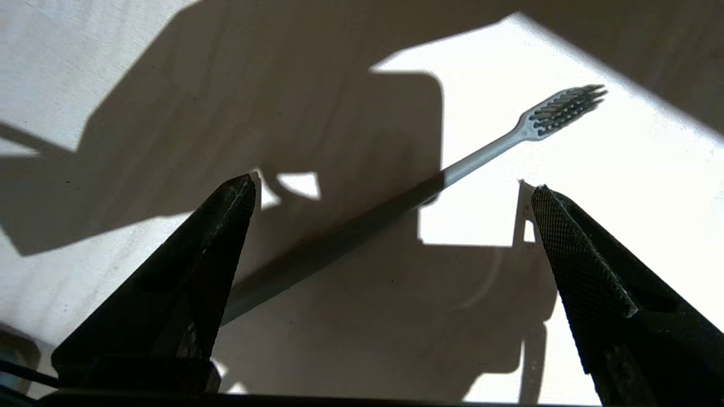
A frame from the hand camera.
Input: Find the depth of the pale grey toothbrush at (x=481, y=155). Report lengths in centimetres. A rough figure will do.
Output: 13 cm or so.
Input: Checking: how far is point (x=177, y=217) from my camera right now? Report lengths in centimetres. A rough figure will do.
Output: Around 14 cm.
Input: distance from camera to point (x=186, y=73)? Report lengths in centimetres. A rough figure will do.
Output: 13 cm or so.
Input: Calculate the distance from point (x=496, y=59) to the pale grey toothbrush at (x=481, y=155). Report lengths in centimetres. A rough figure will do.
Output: Roughly 3 cm in a straight line.
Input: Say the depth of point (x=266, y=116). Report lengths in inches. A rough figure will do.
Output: The depth is 5 in.
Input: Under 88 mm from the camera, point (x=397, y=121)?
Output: No
